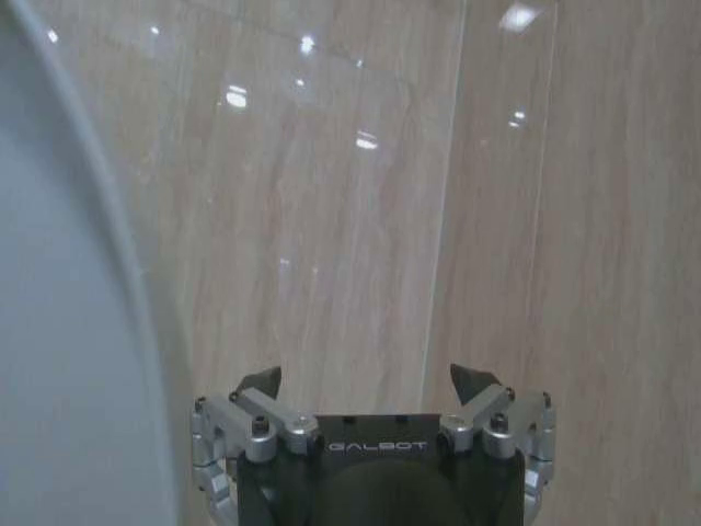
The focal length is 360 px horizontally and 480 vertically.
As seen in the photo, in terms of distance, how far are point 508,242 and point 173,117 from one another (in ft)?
1.740

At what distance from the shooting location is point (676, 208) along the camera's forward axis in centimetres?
28.3

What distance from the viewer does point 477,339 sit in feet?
1.672

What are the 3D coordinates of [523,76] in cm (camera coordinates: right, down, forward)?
(23.8, -20.2, 49.4)

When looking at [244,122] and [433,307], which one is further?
[433,307]

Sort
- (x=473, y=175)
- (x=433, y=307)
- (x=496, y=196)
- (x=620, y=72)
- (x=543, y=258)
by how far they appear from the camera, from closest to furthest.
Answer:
(x=620, y=72) < (x=543, y=258) < (x=496, y=196) < (x=473, y=175) < (x=433, y=307)

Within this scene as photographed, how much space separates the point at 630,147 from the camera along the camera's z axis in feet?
1.075

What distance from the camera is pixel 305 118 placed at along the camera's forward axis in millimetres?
602

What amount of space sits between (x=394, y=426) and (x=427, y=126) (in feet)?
1.923

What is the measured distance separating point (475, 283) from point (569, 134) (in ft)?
0.641

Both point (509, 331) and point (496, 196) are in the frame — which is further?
point (496, 196)

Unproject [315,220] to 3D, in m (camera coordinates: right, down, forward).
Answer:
(-0.064, -0.061, 0.605)

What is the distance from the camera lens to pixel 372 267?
2.057 feet

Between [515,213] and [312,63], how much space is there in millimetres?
385

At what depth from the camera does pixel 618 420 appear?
0.301 m

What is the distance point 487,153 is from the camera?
551 millimetres

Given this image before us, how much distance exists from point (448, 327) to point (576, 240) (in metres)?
0.254

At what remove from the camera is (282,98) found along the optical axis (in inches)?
23.63

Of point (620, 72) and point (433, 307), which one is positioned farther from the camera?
point (433, 307)

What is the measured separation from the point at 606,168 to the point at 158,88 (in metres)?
0.624

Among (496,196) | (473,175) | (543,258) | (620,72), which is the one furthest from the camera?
(473,175)

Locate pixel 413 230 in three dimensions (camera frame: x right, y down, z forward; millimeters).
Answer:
(109, -52, 644)

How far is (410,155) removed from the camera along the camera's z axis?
64.2cm
